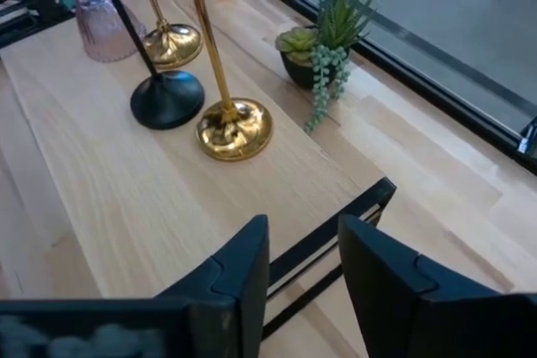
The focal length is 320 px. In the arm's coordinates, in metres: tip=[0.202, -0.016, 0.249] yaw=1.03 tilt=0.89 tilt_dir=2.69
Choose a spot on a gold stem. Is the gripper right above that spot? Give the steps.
Gold stem: pixel (220, 81)
Spot straight below the gripper: (319, 321)
Offset right in the picture ~ -0.060 m
Offset up in the picture ~ 0.139 m
Picture right, in the arm's axes = (cos(yaw), sin(yaw)) = (cos(1.03), sin(1.03)) = (0.515, 0.857)
Picture up, in the arm's axes = (-sin(yaw), cos(yaw)) = (-0.857, 0.515)
Move = offset right * picture right + offset up * picture up = -0.060 * (0.515, 0.857) + 0.139 * (-0.857, 0.515) = (-0.150, 0.020) m
Target = tip + move = (0.202, -0.016) + (-0.150, 0.020) = (0.052, 0.004) m
Length of the move = sqrt((-0.150)**2 + 0.020**2) = 0.151 m
Lined up (within 0.02 m)? 0.151 >= 0.02, so no
